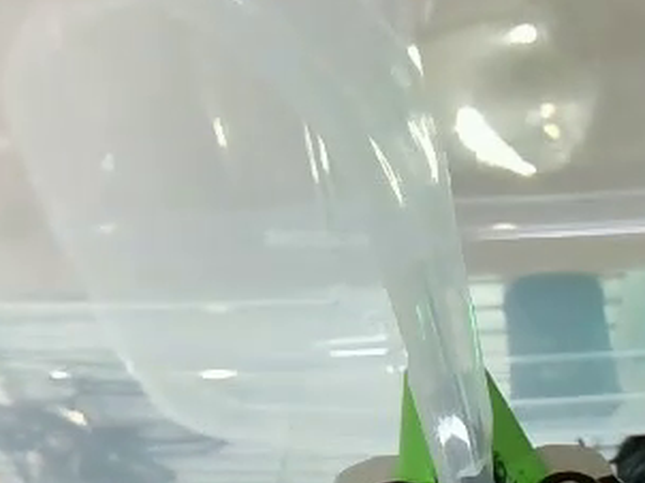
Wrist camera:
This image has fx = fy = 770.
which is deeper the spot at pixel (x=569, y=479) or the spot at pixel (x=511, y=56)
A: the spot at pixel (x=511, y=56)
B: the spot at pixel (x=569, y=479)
A: the spot at pixel (x=511, y=56)
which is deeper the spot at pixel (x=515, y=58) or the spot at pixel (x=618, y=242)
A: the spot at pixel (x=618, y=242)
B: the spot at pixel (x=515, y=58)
A: the spot at pixel (x=618, y=242)
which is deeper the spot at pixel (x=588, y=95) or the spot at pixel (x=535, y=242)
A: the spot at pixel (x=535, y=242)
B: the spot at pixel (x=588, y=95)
A: the spot at pixel (x=535, y=242)
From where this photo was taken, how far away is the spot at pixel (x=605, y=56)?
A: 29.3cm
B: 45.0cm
A: 29.3cm
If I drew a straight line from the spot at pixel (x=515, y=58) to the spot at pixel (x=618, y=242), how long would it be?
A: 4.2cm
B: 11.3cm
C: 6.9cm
B: 11.3cm
